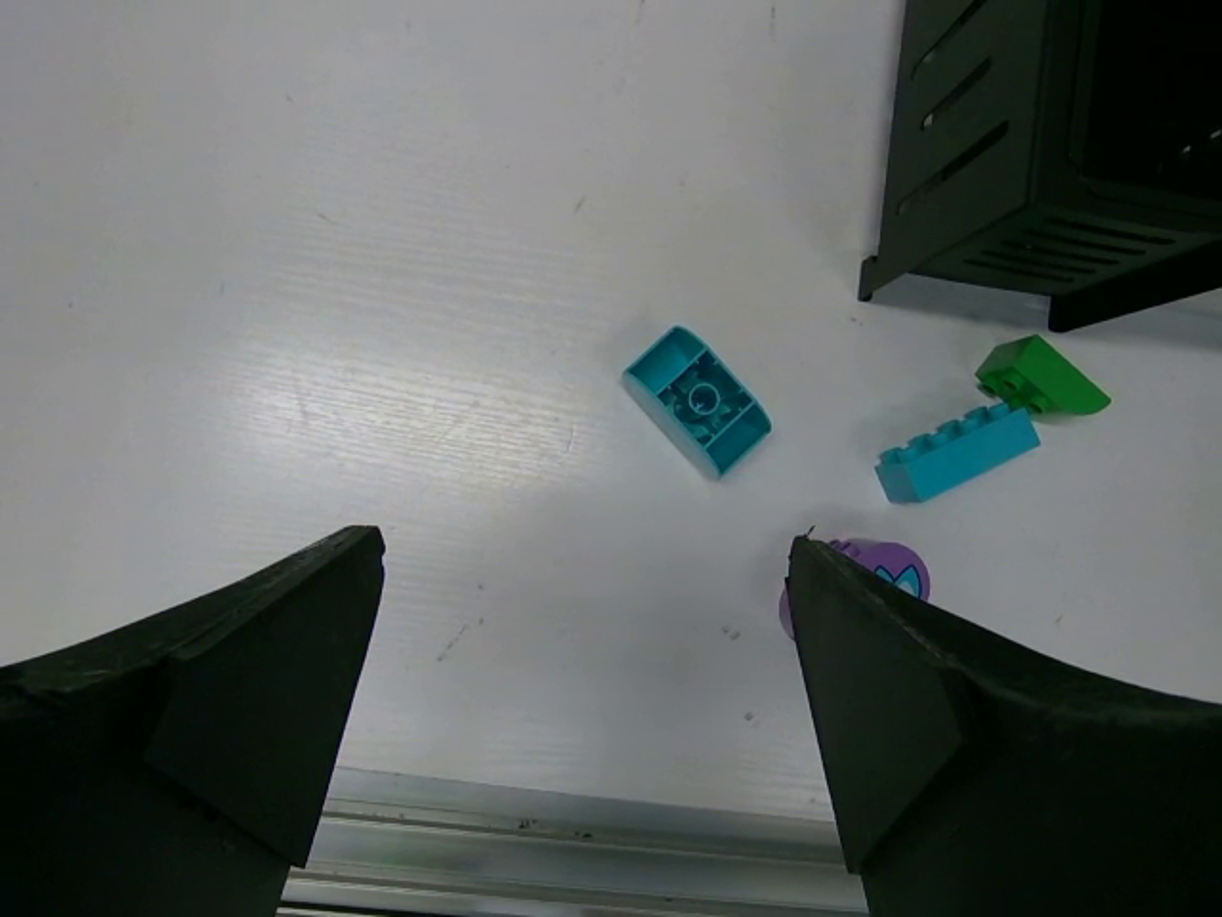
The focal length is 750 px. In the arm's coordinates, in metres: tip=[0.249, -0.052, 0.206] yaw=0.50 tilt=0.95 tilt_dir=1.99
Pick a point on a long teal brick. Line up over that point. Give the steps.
Long teal brick: pixel (959, 453)
Where the gripper would land: (552, 530)
Error right in the picture ≈ 0.179 m
Error up in the picture ≈ 0.036 m
Picture right, in the arm's axes = (cos(yaw), sin(yaw)) = (cos(0.50), sin(0.50)) = (0.878, 0.479)
Picture up, in the arm's axes = (-sin(yaw), cos(yaw)) = (-0.479, 0.878)
Move = error right × picture right + error up × picture up = 0.179 × (0.878, 0.479) + 0.036 × (-0.479, 0.878) = (0.140, 0.117) m
Goal = tip + move = (0.249, -0.052) + (0.140, 0.117) = (0.389, 0.065) m
Length of the move = √(0.140² + 0.117²) = 0.182 m
Already lined up (within 0.02 m)? 0.182 ≥ 0.02, so no
